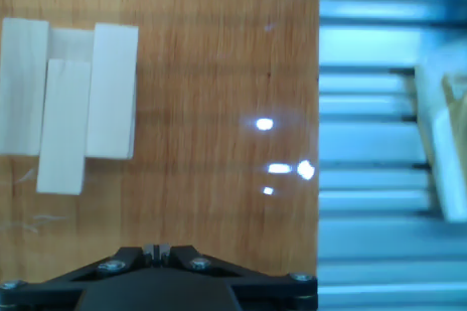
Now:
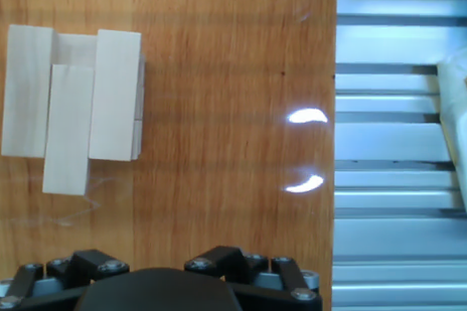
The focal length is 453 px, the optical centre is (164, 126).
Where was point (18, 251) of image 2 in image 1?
[0, 257]
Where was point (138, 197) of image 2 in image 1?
[126, 199]
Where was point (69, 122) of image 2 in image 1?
[65, 118]
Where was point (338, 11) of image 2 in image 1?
[321, 13]
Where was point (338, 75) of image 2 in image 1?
[321, 77]
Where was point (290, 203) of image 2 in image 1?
[276, 204]
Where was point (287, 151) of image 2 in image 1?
[273, 152]
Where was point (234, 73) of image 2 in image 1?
[221, 75]
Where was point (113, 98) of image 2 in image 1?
[110, 93]
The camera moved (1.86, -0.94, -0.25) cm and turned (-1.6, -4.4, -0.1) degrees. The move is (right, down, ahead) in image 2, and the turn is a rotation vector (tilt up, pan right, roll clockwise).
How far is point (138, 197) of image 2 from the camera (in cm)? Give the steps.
Match in image 1: (126, 199)
Lens distortion: small
Without the rotation = (126, 199) rotated by (1.6, 4.4, 0.1) degrees = (161, 186)
Disparity in x = 161 − 138 = 23 px
Pixels from centre = 161 − 164 = -3 px
Depth = (focal length × move right − pixels from centre × move ahead) ÷ disparity = (453 × 1.86 − (-3) × (-0.25)) ÷ 23 = (842.58 − 0.75) ÷ 23 = 841.83 ÷ 23 = 36.6 cm
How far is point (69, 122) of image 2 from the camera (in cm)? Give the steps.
Match in image 1: (65, 118)
Lens distortion: small
Without the rotation = (65, 118) rotated by (1.6, 4.4, 0.1) degrees = (101, 105)
Disparity in x = 101 − 69 = 32 px
Pixels from centre = 101 − 164 = -63 px
Depth = (focal length × move right − pixels from centre × move ahead) ÷ disparity = (453 × 1.86 − (-63) × (-0.25)) ÷ 32 = (842.58 − 15.75) ÷ 32 = 826.83 ÷ 32 = 25.8 cm
